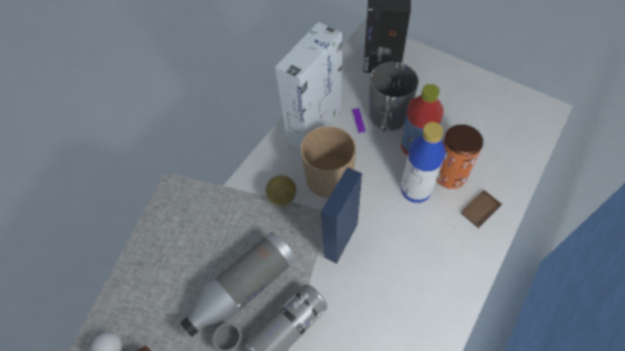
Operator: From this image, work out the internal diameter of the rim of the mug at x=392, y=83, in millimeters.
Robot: 87 millimeters
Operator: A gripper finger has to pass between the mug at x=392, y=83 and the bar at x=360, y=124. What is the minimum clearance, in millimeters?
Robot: 17 millimeters
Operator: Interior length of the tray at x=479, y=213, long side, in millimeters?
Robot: 62 millimeters
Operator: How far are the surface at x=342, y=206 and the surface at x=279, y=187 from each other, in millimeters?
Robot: 193 millimeters
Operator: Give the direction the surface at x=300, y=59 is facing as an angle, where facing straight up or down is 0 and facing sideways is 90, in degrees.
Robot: 0°
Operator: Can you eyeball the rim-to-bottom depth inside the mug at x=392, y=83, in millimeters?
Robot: 98 millimeters
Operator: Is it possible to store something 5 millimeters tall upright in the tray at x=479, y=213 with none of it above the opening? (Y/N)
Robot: Y
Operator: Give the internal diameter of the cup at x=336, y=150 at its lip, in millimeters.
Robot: 91 millimeters
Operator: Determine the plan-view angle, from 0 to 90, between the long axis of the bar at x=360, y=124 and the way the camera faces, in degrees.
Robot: 5°
